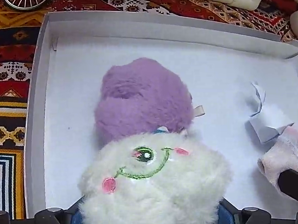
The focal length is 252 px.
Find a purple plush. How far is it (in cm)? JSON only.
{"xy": [143, 95], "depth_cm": 17.1}
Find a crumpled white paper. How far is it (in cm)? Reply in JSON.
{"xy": [264, 115], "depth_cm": 20.2}
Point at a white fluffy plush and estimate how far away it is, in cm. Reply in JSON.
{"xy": [152, 190], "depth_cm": 12.1}
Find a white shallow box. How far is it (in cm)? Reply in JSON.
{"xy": [34, 112], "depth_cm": 15.2}
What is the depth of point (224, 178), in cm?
13.7
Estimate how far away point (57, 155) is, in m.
0.17
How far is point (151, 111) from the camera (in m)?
0.17
